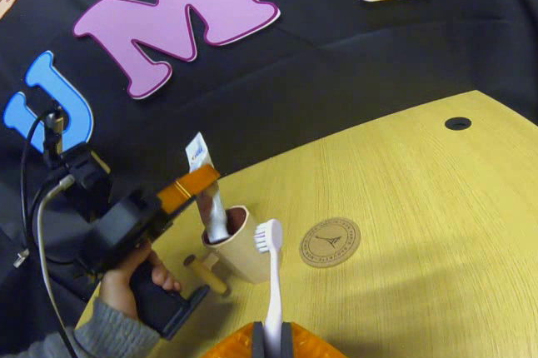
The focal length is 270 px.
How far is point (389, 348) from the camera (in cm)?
19.9
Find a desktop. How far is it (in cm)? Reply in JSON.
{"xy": [475, 261], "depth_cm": 20.7}
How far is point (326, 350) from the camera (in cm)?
10.3
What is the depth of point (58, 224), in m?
0.821
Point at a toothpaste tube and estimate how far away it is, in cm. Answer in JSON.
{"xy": [213, 214], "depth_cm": 31.6}
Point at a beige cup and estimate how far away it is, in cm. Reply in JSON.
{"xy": [241, 249], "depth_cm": 30.9}
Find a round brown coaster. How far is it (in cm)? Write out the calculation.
Location: (330, 241)
Opposite edges: (300, 257), (358, 228)
Size in pixels = √((358 − 300)² + (257 − 228)²) = 65 px
Physical size ≈ 8.9 cm
Distance = focal length × physical size / size in pixels = 270 × 8.9 / 65 = 37.0 cm
